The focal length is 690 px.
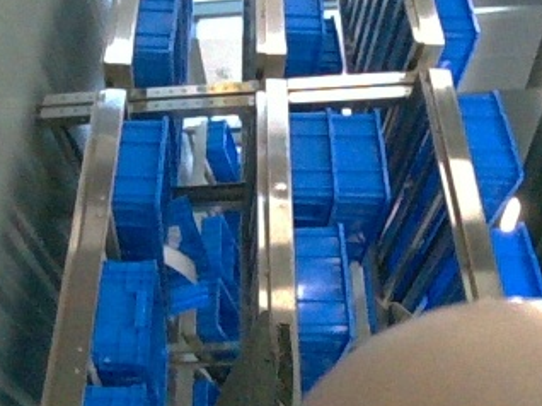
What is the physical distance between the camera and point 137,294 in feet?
6.463

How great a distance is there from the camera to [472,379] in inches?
3.31

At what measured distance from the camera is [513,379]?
0.083 meters

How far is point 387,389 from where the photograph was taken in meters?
0.088

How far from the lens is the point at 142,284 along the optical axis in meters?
1.986

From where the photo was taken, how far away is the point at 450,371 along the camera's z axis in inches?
3.39

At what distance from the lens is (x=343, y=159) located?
2.097 meters

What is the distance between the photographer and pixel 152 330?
1949 millimetres
